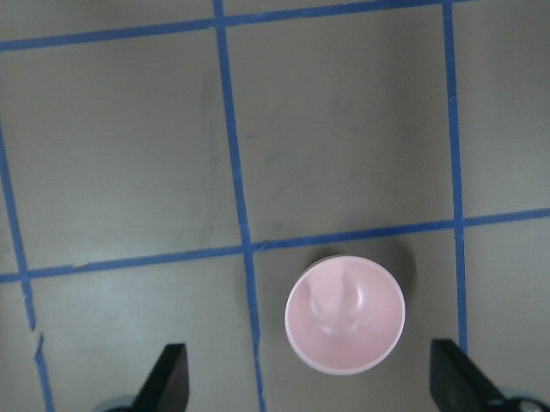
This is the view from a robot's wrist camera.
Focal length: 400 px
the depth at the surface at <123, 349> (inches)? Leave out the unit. 17.5
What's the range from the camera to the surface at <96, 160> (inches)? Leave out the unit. 16.4
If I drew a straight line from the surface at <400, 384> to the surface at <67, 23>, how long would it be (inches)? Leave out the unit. 21.0
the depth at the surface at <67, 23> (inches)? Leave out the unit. 15.7
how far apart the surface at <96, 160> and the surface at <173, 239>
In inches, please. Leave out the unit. 4.5
